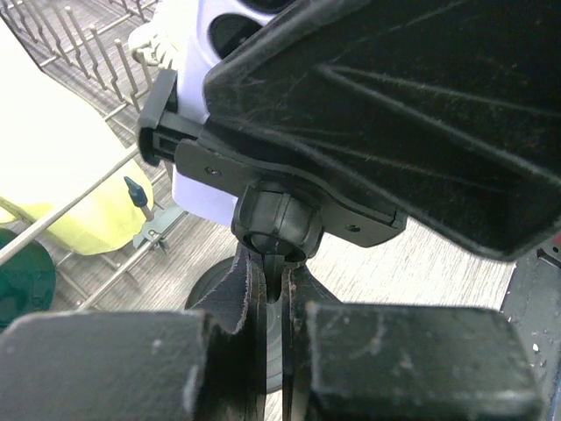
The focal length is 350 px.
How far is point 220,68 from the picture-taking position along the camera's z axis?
0.246 ft

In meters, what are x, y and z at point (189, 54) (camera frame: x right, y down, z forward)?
(-0.023, -0.040, 0.088)

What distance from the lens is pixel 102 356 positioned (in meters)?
0.032

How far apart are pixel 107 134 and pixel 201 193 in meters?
0.118

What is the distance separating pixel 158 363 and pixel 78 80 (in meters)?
0.434

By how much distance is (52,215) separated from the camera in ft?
0.465

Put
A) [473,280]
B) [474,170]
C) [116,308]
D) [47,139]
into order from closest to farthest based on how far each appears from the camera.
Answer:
[474,170] → [47,139] → [116,308] → [473,280]

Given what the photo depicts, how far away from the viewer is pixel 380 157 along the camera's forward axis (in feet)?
0.235

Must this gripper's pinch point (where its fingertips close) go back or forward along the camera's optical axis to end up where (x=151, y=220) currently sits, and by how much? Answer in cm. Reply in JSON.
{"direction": "forward", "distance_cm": 7.8}

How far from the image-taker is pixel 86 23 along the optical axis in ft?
1.376

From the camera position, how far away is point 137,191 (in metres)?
0.198

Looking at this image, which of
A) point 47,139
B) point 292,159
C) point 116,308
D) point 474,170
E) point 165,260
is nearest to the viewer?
point 474,170

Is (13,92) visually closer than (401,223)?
No

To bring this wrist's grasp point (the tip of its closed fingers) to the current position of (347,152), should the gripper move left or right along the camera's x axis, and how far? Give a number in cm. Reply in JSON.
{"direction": "right", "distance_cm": 1.8}

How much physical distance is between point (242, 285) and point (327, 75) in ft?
0.199

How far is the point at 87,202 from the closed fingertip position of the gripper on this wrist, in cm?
12.8

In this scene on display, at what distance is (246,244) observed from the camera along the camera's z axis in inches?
4.17

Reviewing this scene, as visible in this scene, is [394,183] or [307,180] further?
[307,180]

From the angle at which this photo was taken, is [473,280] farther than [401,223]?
Yes

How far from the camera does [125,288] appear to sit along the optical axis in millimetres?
284

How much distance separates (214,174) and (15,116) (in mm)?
139

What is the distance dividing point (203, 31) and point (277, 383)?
0.245 m

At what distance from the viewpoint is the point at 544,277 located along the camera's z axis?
335 millimetres

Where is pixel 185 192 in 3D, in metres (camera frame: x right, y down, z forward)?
(-0.037, -0.008, 0.133)

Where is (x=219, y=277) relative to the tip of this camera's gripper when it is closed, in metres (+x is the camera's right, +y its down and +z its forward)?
(-0.049, 0.037, 0.144)

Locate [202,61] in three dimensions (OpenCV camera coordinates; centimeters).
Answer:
(-2.0, -3.8, 8.7)

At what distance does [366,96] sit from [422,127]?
0.011 meters
